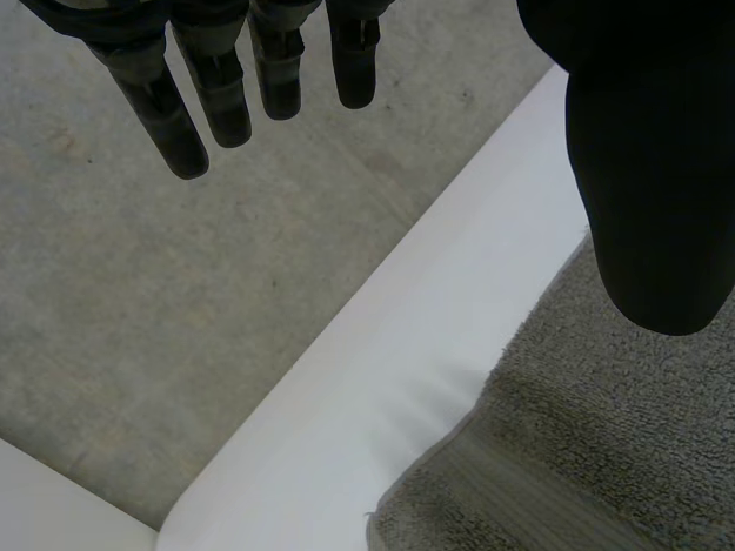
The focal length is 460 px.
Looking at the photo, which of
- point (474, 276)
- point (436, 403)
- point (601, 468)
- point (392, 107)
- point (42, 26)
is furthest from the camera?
point (392, 107)

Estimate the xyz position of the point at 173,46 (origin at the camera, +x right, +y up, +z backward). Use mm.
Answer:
(-250, 296, -594)

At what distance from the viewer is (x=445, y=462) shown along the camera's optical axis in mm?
294

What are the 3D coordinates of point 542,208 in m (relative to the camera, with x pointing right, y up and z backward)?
(0.166, 0.063, -0.436)

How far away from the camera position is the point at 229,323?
641mm

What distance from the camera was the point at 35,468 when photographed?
55.0 cm

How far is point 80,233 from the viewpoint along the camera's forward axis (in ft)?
1.885

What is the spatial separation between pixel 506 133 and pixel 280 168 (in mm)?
342

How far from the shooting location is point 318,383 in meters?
0.545

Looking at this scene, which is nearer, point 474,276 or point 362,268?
point 474,276

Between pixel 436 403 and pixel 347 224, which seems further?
pixel 347 224

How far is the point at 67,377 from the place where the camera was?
0.581m

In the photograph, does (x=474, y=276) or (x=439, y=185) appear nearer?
(x=474, y=276)

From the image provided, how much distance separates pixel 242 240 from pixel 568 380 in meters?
0.484

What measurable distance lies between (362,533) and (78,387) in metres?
0.467

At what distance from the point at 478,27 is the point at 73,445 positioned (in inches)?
33.09

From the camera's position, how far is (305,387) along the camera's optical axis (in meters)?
0.573

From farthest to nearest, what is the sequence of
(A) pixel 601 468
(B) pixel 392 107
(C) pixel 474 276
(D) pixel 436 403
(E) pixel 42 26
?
1. (B) pixel 392 107
2. (E) pixel 42 26
3. (C) pixel 474 276
4. (D) pixel 436 403
5. (A) pixel 601 468

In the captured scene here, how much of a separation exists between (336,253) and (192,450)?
0.344 m

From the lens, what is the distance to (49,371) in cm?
57.4

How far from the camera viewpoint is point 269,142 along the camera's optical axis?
642mm

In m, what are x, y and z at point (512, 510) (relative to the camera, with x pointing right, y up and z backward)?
(0.075, -0.122, -0.236)

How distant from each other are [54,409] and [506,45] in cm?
84.6
